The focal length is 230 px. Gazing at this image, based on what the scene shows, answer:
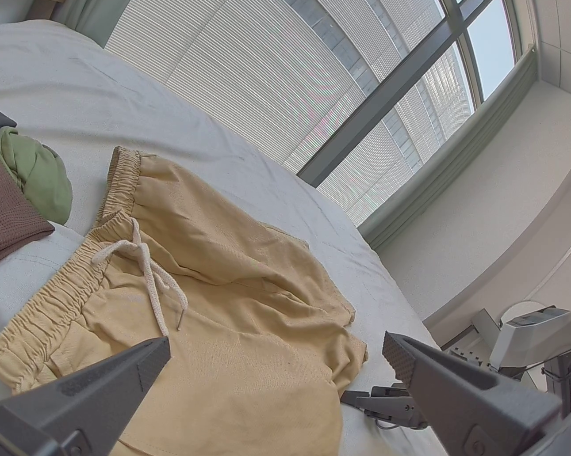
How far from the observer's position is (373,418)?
0.272m

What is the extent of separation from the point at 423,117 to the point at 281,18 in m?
1.227

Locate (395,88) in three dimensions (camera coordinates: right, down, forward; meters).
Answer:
(0.697, -0.867, 1.225)

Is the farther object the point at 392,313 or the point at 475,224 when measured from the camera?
the point at 475,224

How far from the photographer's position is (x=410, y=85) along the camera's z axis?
1206 millimetres

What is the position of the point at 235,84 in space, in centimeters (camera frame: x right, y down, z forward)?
(-24.7, -72.5, 102.0)

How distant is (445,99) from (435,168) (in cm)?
56.1

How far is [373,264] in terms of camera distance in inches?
42.60

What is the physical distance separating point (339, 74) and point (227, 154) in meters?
0.976

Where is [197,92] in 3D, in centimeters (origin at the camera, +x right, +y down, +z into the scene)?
(-42.5, -66.6, 97.2)

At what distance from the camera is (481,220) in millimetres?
1595

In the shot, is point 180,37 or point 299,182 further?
point 299,182

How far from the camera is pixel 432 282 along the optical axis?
172.9cm

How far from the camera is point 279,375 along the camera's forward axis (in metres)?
0.205

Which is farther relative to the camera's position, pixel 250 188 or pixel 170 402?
pixel 250 188

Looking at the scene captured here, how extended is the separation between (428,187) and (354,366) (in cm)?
192.8

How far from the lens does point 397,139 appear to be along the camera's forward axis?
1525mm

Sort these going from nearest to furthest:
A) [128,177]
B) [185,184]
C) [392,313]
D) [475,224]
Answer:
[128,177], [185,184], [392,313], [475,224]

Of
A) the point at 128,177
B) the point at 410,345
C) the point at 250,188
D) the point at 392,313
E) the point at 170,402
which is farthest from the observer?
the point at 392,313

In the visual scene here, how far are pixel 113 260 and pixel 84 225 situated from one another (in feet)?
0.243

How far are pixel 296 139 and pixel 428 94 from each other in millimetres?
1054

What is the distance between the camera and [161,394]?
0.133m

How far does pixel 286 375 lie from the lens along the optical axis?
0.208 m
